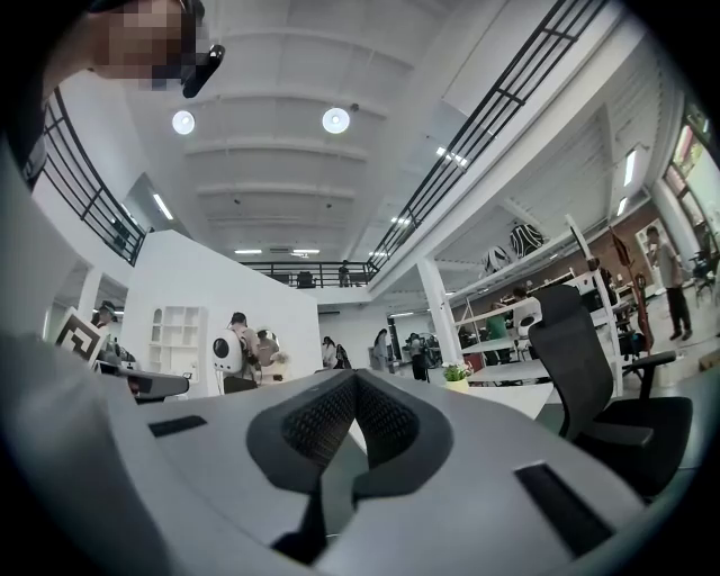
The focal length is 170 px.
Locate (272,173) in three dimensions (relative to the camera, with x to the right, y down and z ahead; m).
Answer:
(-2.779, -3.674, 4.595)

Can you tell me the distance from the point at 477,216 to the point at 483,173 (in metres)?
0.55

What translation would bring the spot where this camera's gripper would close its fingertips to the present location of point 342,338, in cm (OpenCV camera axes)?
(-52.2, 173.5, 555.3)

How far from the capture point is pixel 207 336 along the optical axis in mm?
2104

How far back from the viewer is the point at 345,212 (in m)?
6.61

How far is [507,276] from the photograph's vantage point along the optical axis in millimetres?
1890

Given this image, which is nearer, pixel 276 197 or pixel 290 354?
pixel 290 354

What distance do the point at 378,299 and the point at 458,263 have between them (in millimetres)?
2565

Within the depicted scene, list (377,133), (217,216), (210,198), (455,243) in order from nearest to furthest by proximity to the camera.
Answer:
(455,243)
(377,133)
(210,198)
(217,216)

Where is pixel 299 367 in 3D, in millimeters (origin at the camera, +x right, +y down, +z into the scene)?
(-906, 1268, 2417)

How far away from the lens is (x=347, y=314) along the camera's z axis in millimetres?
6015

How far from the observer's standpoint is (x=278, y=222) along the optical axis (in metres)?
6.39

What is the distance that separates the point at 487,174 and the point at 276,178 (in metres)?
5.84

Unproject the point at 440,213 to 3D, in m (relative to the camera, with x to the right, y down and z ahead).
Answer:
(1.212, -1.074, 2.234)

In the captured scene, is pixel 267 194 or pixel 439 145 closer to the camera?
pixel 439 145

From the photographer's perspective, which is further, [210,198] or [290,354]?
[210,198]

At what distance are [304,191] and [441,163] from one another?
4.55 m

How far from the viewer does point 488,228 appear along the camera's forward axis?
258.9 cm

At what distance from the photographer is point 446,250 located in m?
3.24

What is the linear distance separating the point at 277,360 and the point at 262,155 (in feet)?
18.25

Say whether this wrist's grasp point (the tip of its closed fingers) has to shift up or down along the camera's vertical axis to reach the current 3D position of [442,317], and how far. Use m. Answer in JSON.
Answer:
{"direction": "down", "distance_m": 0.434}

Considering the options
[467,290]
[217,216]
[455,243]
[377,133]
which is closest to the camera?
[467,290]

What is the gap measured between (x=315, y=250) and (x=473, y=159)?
25.177 feet

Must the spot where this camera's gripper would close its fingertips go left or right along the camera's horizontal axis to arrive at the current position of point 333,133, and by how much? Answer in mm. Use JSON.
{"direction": "left", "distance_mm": 688}

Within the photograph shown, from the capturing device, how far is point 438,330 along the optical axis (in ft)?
8.21

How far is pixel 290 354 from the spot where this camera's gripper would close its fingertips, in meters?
2.77

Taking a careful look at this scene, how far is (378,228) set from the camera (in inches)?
314.15
